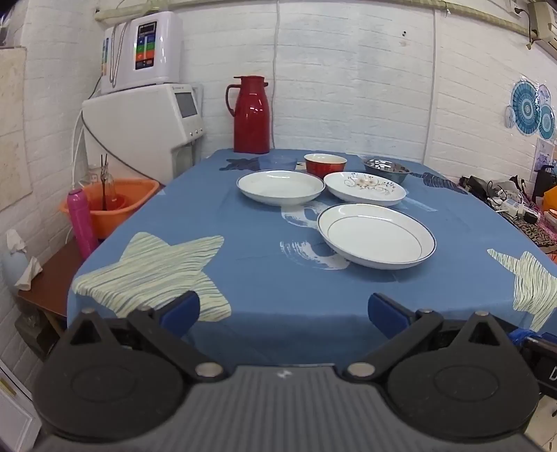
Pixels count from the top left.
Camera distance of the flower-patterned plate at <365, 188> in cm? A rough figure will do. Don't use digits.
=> Sixty centimetres.
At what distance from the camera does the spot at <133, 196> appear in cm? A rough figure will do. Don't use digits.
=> Eighty-four centimetres.
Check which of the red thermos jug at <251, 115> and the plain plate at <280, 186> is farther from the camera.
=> The red thermos jug.
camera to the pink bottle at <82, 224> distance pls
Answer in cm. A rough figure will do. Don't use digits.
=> Fifty-four centimetres.
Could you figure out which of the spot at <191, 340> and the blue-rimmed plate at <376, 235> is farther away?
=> The blue-rimmed plate at <376, 235>.
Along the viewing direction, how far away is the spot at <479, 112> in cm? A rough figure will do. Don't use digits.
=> Ninety-one centimetres.
